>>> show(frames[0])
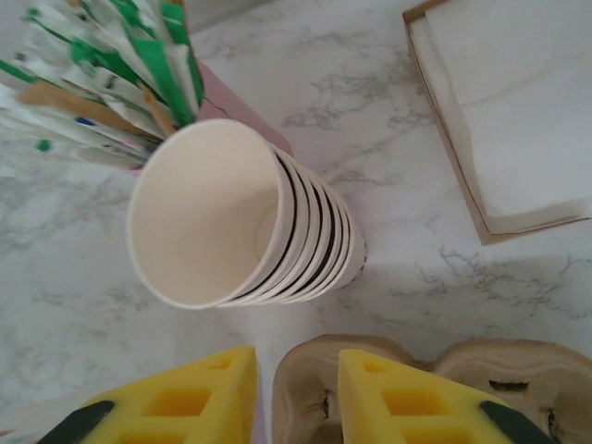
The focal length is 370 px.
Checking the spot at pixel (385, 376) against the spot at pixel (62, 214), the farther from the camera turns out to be the spot at pixel (62, 214).
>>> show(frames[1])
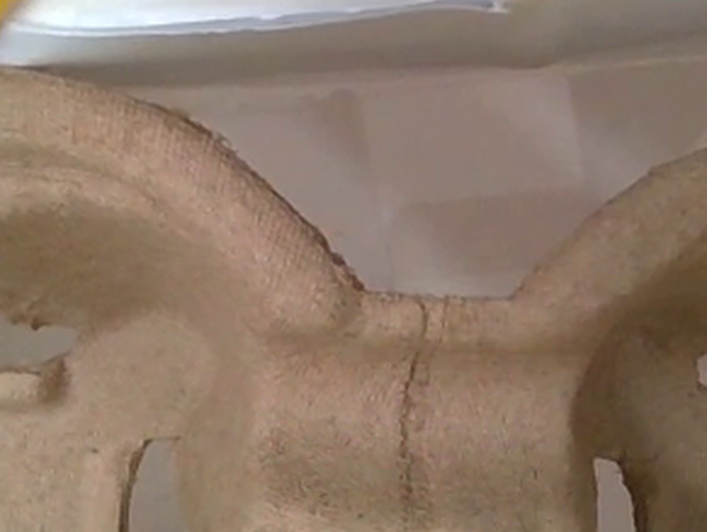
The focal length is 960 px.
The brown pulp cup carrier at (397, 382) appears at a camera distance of 3 inches.
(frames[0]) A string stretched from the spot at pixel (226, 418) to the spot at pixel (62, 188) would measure 23 inches.
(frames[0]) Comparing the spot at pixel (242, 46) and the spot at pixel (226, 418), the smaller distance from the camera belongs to the spot at pixel (226, 418).
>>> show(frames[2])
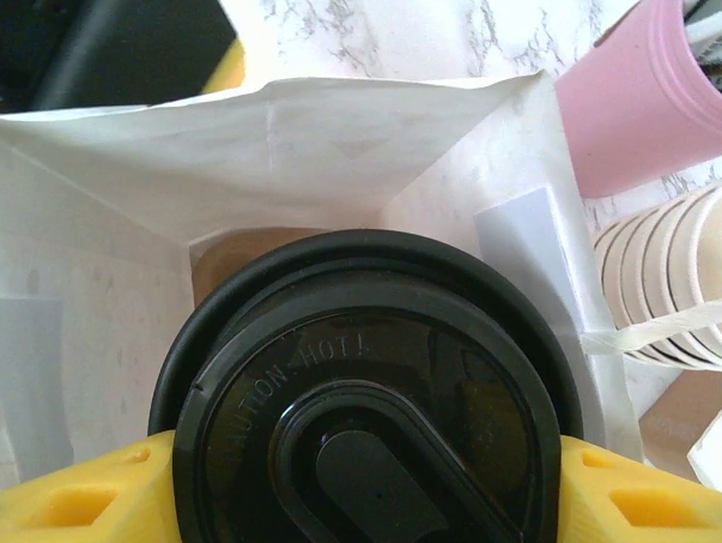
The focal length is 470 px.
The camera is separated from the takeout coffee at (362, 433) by 3 inches.
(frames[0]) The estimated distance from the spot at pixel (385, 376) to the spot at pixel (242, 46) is 18 inches.
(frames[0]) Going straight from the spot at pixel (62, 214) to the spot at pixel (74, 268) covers 4 inches.
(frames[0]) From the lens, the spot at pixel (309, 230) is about 7 inches away.
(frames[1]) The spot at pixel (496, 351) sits 3 inches from the camera.
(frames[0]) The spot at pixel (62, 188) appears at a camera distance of 21 inches.
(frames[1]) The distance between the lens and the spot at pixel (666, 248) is 3 inches.
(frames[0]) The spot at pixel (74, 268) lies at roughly 20 inches from the camera.
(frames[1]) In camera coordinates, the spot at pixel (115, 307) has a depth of 4 inches.
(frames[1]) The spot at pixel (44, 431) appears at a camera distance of 4 inches.
